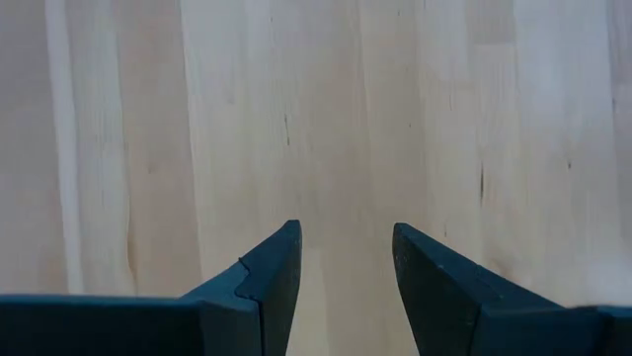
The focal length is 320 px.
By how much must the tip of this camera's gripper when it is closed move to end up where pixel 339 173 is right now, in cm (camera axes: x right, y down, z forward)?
(0.6, -2.5, 14.7)

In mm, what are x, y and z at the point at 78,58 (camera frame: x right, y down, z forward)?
(-174, -89, 229)

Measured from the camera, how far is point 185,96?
240mm

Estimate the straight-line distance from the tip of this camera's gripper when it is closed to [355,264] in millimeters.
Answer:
156

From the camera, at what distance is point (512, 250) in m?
0.28

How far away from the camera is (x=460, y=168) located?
272 mm

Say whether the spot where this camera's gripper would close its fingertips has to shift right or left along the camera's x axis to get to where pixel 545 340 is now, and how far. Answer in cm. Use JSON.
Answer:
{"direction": "right", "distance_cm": 2.1}

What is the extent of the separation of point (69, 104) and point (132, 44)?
0.06 m

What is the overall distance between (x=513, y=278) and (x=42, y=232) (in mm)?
373

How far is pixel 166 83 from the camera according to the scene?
0.24 metres

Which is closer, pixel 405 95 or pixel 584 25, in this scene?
pixel 405 95

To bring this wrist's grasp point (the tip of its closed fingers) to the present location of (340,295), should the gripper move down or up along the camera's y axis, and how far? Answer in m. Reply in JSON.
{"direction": "down", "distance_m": 0.072}

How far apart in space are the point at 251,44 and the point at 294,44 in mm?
34

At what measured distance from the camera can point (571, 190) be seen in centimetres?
28.8

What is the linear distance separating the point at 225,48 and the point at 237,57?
1.1 centimetres

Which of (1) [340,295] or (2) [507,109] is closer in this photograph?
(1) [340,295]

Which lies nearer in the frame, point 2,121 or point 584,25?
point 2,121

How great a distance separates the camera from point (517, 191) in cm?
28.0

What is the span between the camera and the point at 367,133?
0.854ft

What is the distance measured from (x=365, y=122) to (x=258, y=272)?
20.9 centimetres

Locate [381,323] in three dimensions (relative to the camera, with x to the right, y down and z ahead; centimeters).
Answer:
(5.1, 11.6, 25.9)

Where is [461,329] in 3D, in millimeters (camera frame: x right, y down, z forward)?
(29, 30, 64)

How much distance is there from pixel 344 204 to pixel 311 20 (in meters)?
0.15

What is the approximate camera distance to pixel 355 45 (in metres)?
0.26

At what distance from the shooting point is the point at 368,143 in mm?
260
